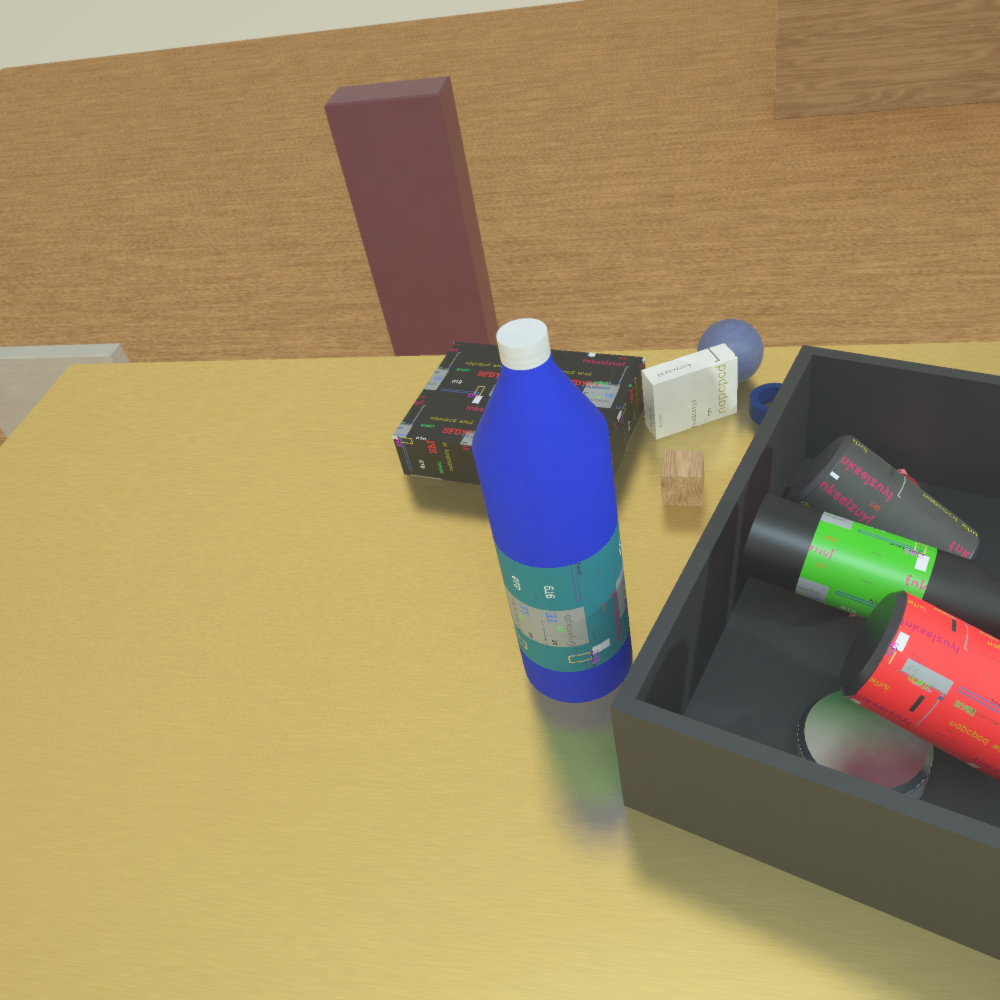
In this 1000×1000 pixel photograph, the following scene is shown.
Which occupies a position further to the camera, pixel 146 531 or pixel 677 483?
pixel 146 531

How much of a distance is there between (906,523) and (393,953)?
45.5 centimetres

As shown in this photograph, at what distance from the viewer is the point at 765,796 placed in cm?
56.1

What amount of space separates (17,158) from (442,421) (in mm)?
4408

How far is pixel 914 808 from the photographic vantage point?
1.656 feet

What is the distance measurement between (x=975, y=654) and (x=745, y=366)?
0.461 m

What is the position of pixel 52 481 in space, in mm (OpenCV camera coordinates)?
(-498, -21, 1052)

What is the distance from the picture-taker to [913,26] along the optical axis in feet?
10.219

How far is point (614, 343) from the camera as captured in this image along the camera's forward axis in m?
2.559

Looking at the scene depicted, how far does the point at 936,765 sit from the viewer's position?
2.110ft

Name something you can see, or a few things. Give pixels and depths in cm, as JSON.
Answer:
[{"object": "bottle", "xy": [554, 520], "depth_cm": 59.5}]

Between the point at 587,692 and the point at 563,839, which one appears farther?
the point at 587,692

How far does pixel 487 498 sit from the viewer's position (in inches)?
24.15

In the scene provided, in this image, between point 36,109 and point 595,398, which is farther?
point 36,109

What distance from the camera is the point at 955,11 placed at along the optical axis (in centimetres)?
306.2

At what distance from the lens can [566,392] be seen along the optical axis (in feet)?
1.867

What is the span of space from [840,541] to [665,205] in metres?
2.658

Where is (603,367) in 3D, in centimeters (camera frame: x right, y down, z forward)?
(10.4, -13.3, 95.1)
